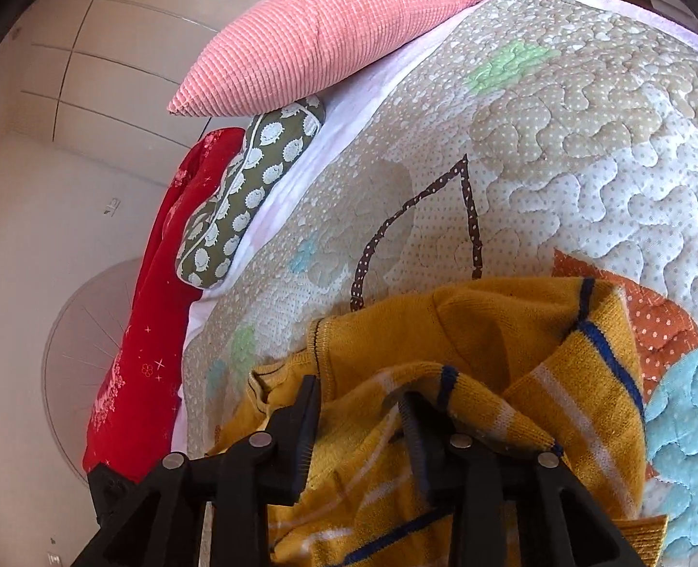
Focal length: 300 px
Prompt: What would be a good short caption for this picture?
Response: Gripper over striped clothing on a quilt

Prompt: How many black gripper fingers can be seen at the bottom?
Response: There are two black gripper fingers.

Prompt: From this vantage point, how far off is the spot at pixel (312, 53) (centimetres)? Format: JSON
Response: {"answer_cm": 24.1}

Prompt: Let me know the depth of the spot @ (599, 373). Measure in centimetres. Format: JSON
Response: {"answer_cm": 6.2}

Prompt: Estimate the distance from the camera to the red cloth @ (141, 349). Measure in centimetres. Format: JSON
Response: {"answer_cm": 58.6}

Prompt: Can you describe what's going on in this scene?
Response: A black gripper reaches over a mustard-yellow striped piece of clothing lying on a patterned quilt. Behind it are a pink ribbed cushion, a green one with a white print, and some red patterned fabric. A pale wall and tiles are visible at the left.

